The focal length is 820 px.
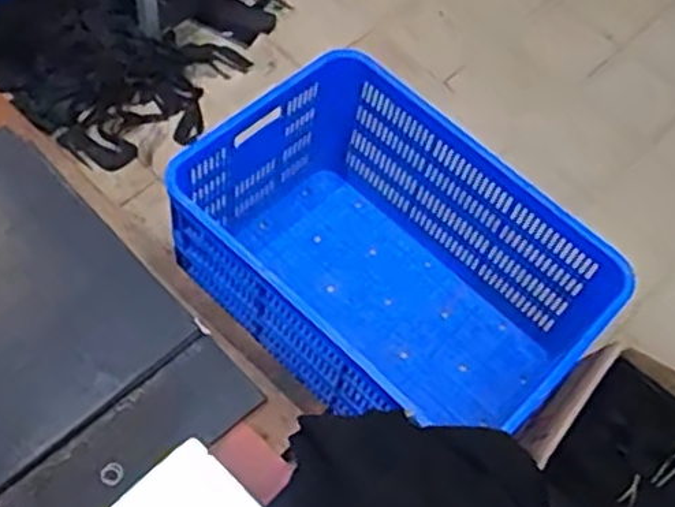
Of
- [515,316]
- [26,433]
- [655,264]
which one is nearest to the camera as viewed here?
[26,433]

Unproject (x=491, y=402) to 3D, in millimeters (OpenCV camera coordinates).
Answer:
(261, 254, 1397)

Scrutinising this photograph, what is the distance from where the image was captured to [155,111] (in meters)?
1.691

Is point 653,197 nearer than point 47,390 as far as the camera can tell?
No

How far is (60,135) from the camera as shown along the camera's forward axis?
5.193ft

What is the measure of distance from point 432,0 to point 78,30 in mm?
783

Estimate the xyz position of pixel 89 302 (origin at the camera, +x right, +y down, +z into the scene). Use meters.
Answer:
(-0.380, 0.075, 1.248)

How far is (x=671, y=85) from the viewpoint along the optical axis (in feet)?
5.485

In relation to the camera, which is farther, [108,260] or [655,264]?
[655,264]

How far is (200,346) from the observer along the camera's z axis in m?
1.260

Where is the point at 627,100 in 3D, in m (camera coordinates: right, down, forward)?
(0.599, -0.315, 1.715)

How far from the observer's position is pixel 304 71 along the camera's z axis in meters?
1.383

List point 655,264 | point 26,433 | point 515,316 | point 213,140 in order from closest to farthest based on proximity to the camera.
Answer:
point 26,433
point 213,140
point 515,316
point 655,264

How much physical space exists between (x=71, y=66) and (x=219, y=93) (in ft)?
1.012

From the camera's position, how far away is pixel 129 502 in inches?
21.18

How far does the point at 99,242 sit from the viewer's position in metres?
1.334

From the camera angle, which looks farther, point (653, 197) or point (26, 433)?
point (653, 197)

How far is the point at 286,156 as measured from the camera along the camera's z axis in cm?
145.2

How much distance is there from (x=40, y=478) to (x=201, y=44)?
102.4cm

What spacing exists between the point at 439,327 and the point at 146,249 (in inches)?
20.83

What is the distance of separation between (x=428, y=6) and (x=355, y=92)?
0.594m

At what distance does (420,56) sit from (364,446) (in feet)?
3.694

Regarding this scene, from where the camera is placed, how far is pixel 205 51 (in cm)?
178.9
